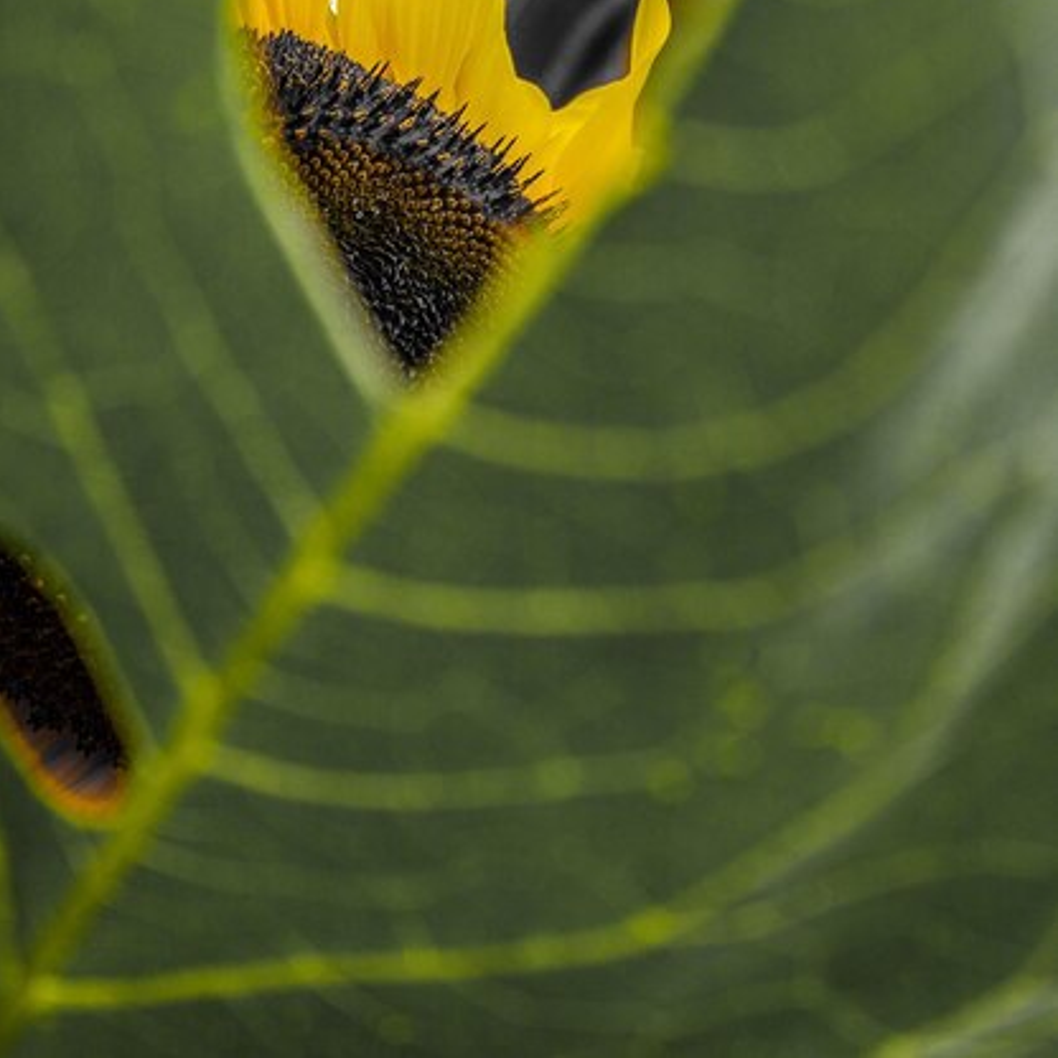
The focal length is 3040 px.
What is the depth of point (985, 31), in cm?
24.8
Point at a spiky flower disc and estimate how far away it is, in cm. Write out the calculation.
Location: (395, 189)
Opposite edges: (288, 34), (474, 303)
Span in pixels = sqrt((474 - 288)^2 + (303 - 34)^2) = 327 px
Physical span ≈ 5.4 cm
Depth = focal length * physical span / span in pixels = 3040 * 5.4 / 327 = 50.2 cm
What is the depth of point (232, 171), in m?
0.255
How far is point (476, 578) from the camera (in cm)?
25.8
